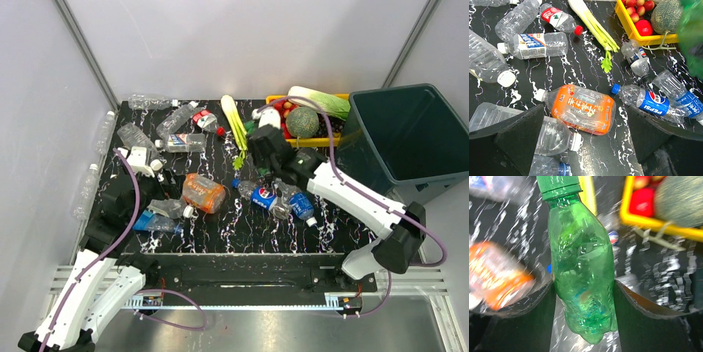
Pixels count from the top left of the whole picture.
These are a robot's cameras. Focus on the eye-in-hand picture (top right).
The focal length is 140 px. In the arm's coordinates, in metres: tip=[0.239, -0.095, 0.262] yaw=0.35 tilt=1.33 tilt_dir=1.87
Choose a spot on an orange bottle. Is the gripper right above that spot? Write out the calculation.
Orange bottle: at (580, 108)
Spot straight below the gripper: (567, 135)
Offset right in the picture ≈ 0.025 m
Offset up in the picture ≈ 0.060 m
Picture right, in the arm's axes = (cos(yaw), sin(yaw)) = (cos(0.35), sin(0.35)) = (0.939, 0.343)
Picture up, in the arm's axes = (-sin(yaw), cos(yaw)) = (-0.343, 0.939)
Move = offset right * picture right + offset up * picture up = 0.025 * (0.939, 0.343) + 0.060 * (-0.343, 0.939) = (0.003, 0.065) m
New position = tip + move = (0.239, -0.095) + (0.003, 0.065) = (0.242, -0.030) m
Distance to move = sqrt(0.003^2 + 0.065^2) = 0.065 m
Lined up (within 0.02 m)? 0.065 >= 0.02, so no
